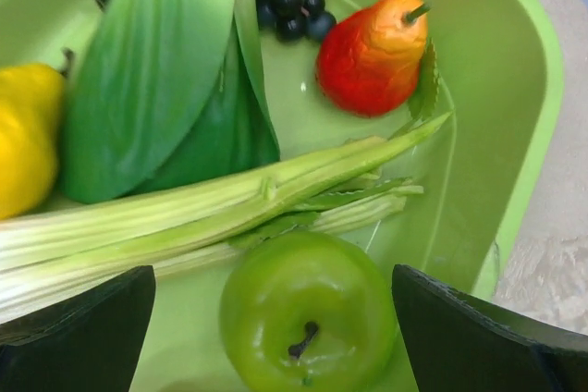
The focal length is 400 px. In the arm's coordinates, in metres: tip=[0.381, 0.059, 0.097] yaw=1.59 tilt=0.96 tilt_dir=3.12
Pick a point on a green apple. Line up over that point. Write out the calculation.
Green apple: pixel (307, 313)
Spot straight below the gripper: (268, 273)
Gap right in the image ≈ 0.016 m
Gap up in the image ≈ -0.016 m
Image right, in the arm's axes = (cos(yaw), sin(yaw)) = (cos(1.59), sin(1.59)) = (-0.019, 1.000)
Image up, in the arm's axes = (-sin(yaw), cos(yaw)) = (-1.000, -0.019)
Move = gap right * image right + gap up * image up = 0.016 * (-0.019, 1.000) + (-0.016) * (-1.000, -0.019) = (0.016, 0.016) m
Goal = tip + move = (0.381, 0.059) + (0.016, 0.016) = (0.397, 0.075) m
Distance to move = sqrt(0.016^2 + 0.016^2) = 0.023 m
Lined up already (within 0.02 m)? 0.023 >= 0.02, so no
